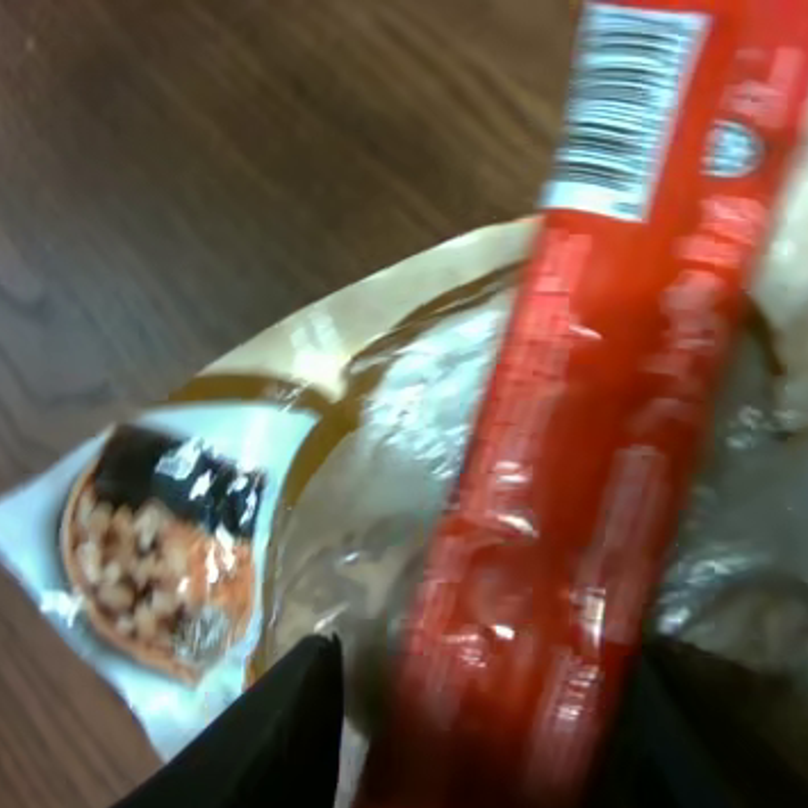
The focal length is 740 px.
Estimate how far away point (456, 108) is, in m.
0.14
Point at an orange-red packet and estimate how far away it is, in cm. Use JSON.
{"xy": [695, 69], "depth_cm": 9.6}
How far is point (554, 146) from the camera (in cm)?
13.5
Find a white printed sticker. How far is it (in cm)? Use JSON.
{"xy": [636, 42], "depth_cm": 9.8}
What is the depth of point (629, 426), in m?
0.09
